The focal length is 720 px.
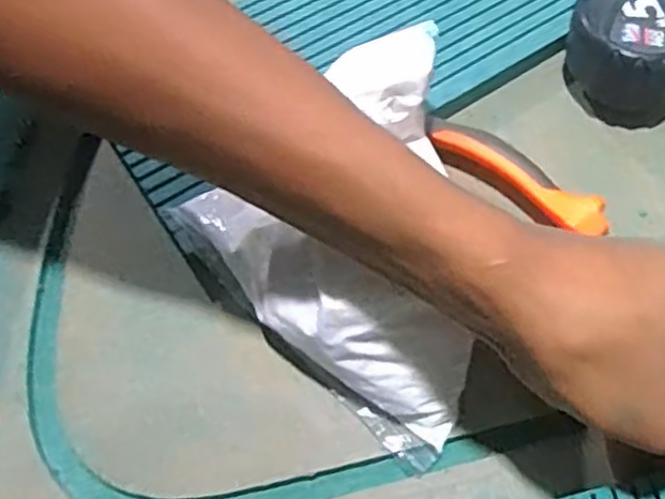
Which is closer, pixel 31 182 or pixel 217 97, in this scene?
pixel 217 97

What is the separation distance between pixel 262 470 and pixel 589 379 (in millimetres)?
150

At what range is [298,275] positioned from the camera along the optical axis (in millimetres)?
295

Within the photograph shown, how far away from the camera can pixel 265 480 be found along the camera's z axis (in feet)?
1.01

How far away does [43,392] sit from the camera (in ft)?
1.11

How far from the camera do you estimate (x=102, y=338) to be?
346 millimetres

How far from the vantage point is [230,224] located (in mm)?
334

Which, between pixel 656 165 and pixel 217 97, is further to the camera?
pixel 656 165

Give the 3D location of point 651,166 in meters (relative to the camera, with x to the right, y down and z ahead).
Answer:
(0.165, -0.043, 0.347)

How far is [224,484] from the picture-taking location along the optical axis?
310 mm

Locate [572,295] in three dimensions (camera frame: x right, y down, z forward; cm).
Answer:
(7.3, 1.4, 21.1)

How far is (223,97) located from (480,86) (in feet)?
0.62

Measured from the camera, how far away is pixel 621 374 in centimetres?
21.1

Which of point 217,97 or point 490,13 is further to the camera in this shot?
point 490,13

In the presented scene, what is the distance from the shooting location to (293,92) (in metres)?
0.23

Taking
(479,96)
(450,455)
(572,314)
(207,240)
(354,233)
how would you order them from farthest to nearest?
(479,96)
(207,240)
(450,455)
(354,233)
(572,314)

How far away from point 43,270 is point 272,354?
0.12 metres

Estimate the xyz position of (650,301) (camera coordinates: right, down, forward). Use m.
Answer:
(0.100, 0.017, 0.213)

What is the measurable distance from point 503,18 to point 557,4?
0.03 metres

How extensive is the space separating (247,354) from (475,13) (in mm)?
222

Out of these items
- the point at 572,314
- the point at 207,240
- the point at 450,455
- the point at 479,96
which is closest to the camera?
the point at 572,314

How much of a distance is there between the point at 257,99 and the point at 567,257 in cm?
10.8

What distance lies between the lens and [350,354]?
0.29m
